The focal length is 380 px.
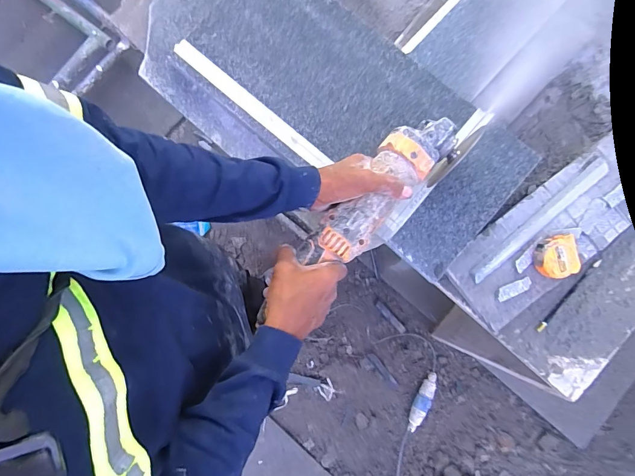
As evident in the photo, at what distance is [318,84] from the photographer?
1.931 feet

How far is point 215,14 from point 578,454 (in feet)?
5.082

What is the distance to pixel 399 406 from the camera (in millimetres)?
1278

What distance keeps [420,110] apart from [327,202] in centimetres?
23.0

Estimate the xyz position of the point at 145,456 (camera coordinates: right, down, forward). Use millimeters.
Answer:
(-130, 166, 292)

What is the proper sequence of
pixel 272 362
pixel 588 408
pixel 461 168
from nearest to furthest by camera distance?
pixel 272 362 < pixel 461 168 < pixel 588 408

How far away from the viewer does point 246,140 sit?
60.4 centimetres

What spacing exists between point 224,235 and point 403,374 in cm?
78.6

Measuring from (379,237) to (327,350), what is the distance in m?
0.835

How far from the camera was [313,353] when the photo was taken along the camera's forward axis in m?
1.306

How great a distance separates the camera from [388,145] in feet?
1.620

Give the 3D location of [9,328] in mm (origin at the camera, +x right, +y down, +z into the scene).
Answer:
(-160, 47, 200)

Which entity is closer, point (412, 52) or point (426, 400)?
point (412, 52)

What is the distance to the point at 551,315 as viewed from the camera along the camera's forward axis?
1.908ft

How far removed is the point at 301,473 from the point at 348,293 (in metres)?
0.587

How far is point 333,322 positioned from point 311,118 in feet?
2.800

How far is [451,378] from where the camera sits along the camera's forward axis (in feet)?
4.121

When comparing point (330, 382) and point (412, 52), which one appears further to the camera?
point (330, 382)

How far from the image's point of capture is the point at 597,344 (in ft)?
1.868

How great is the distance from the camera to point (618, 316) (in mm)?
574

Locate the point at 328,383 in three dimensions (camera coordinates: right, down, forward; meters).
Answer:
(0.039, 0.492, 1.295)

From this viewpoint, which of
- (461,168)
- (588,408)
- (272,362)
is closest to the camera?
(272,362)

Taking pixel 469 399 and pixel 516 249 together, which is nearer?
pixel 516 249
